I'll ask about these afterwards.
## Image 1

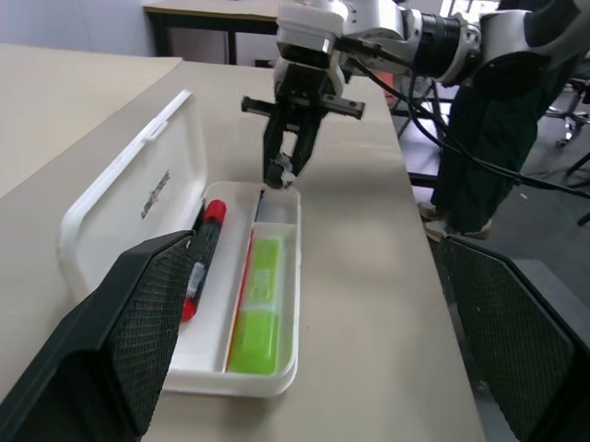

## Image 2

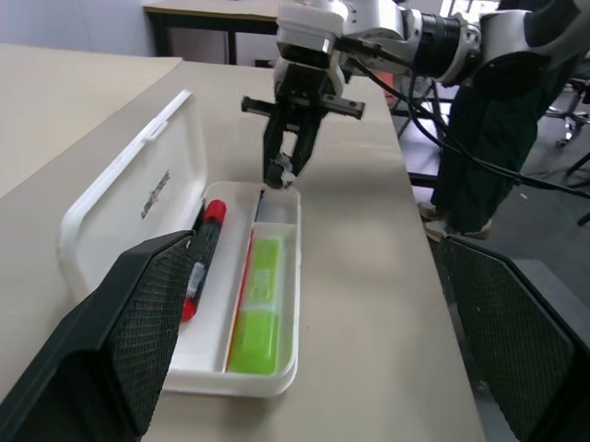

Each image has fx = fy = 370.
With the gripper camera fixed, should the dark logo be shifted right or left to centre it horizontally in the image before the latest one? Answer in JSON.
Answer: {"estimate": "right"}
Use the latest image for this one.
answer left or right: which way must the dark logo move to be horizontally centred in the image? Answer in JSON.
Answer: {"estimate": "right"}
